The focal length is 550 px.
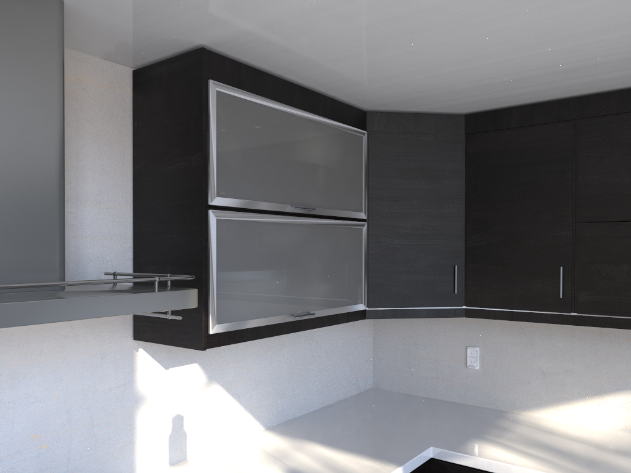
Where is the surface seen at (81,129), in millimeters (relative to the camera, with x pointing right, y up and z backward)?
(-732, 360, -1705)

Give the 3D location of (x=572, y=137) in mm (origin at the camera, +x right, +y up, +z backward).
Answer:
(1022, 430, -2177)

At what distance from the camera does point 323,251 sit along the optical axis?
2.11 m

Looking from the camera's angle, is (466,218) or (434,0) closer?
(434,0)

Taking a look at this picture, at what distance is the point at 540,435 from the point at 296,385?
42.3 inches

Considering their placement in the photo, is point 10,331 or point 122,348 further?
point 122,348

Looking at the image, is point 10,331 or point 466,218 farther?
point 466,218

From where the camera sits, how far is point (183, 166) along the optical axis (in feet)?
5.53

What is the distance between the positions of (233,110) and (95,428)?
110cm

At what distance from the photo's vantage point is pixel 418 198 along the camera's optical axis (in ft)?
7.91

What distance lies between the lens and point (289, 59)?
5.81 feet

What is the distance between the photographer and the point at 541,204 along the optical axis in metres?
2.24

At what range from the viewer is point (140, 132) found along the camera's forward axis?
1819 millimetres

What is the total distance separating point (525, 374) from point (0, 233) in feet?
7.48

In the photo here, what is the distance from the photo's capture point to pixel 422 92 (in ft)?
7.02

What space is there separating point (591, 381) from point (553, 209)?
0.82 m

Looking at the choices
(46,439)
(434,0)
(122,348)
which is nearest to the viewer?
(434,0)

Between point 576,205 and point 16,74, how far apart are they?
6.44 ft

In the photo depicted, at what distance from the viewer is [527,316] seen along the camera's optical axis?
7.47ft

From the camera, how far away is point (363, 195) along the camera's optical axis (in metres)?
2.35

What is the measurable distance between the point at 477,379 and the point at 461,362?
0.11 metres

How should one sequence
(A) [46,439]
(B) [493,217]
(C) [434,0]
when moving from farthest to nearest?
(B) [493,217] > (A) [46,439] > (C) [434,0]

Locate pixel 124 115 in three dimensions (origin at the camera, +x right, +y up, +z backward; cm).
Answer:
(-64, 43, -183)
